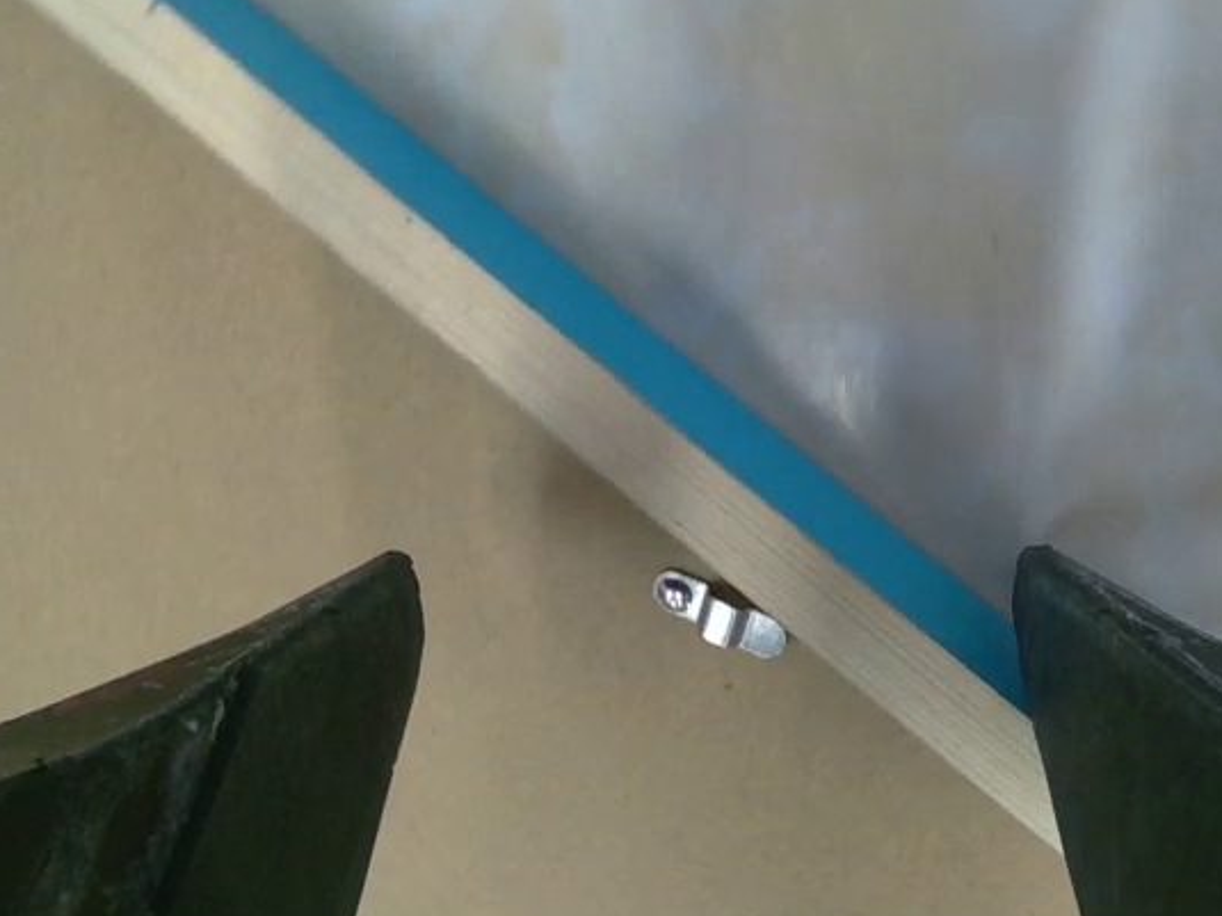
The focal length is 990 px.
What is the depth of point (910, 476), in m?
0.151
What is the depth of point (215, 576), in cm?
20.9
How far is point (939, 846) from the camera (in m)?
0.171
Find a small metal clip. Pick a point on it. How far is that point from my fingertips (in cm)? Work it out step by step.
Where the fingertips would meet: at (716, 572), depth ≈ 14.9 cm
Small metal clip: at (732, 624), depth ≈ 16.8 cm
Ahead = object depth - fingertip depth = 16.8 - 14.9 = 1.9 cm
Right of the fingertips ≈ 0.2 cm
Down from the fingertips ≈ 1.1 cm
Straight-line distance = √(ahead² + right² + down²) = √(1.9² + 0.2² + 1.1²) = 2.2 cm
